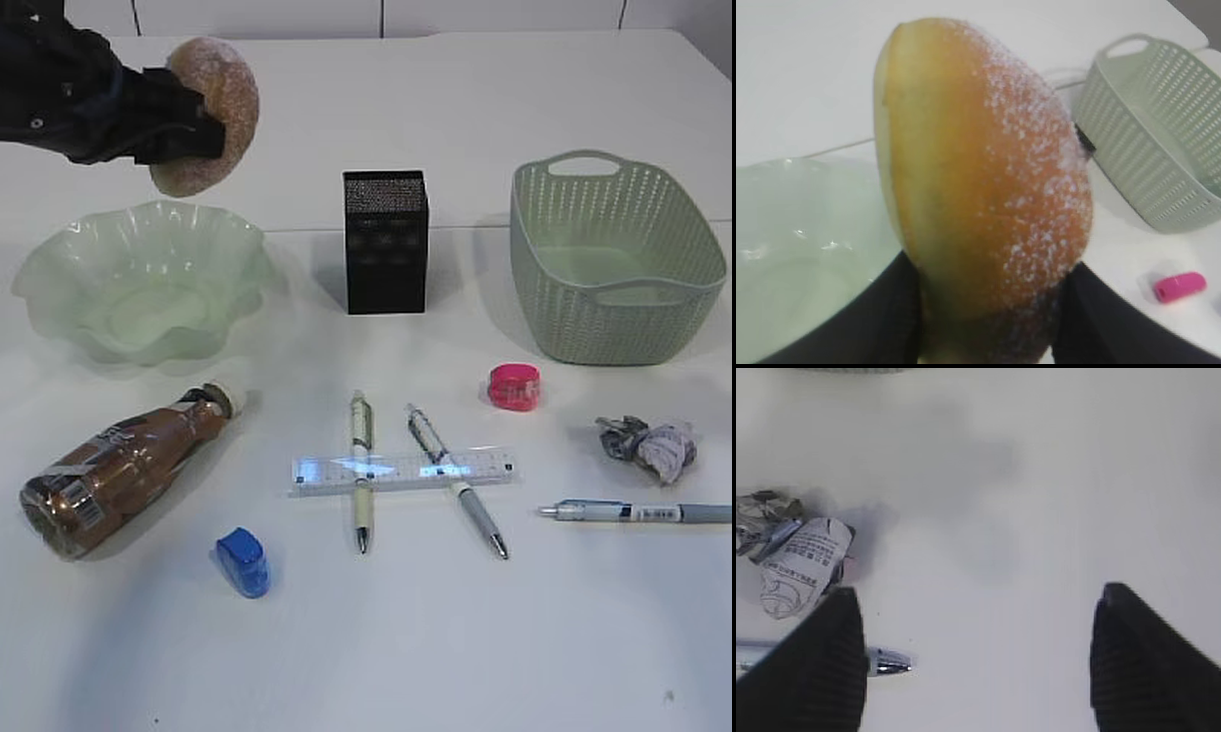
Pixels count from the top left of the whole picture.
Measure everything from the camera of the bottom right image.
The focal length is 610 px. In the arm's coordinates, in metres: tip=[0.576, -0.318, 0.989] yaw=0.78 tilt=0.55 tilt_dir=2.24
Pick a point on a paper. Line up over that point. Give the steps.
Paper: pixel (786, 548)
Spot straight below the gripper: (941, 569)
Offset right in the image ≈ -0.075 m
Offset up in the image ≈ 0.011 m
Image right, in the arm's axes = (cos(yaw), sin(yaw)) = (cos(0.78), sin(0.78)) = (0.711, 0.703)
Image up, in the arm's axes = (-sin(yaw), cos(yaw)) = (-0.703, 0.711)
Move = offset right · image right + offset up · image up = -0.075 · (0.711, 0.703) + 0.011 · (-0.703, 0.711) = (-0.061, -0.045) m
Target = tip + move = (0.576, -0.318) + (-0.061, -0.045) = (0.515, -0.363) m
Length of the move = √((-0.061)² + (-0.045)²) = 0.076 m
Already lined up (within 0.02 m)? 0.076 ≥ 0.02, so no
